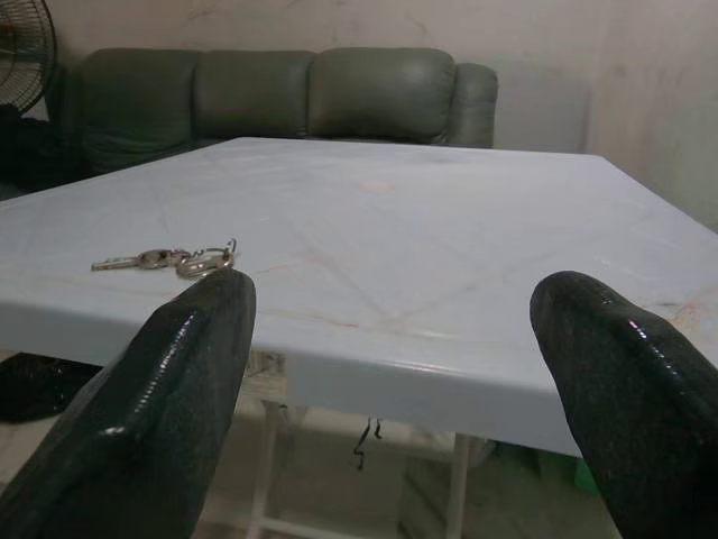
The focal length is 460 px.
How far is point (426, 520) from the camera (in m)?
0.914
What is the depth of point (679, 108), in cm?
99.7
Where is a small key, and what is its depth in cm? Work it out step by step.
Pixel: (155, 258)
Opposite edges: (104, 260), (184, 258)
Size in pixels = sqrt((184 - 104)^2 + (260 - 258)^2) = 80 px
Real size: about 6.1 cm
Distance = focal length * real size / size in pixels = 460 * 6.1 / 80 = 35.1 cm
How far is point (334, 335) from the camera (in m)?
0.267
